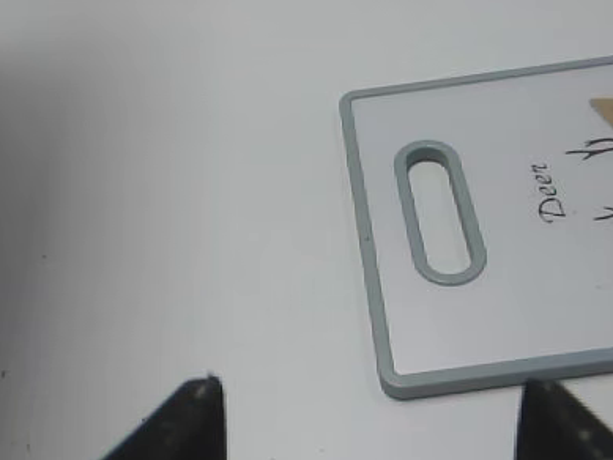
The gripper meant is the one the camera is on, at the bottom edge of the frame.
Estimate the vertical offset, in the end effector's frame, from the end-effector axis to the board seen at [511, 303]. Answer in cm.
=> 10.5 cm down.
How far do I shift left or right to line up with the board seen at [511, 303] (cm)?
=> 7.7 cm right.
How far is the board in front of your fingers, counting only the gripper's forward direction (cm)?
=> About 26.5 cm.
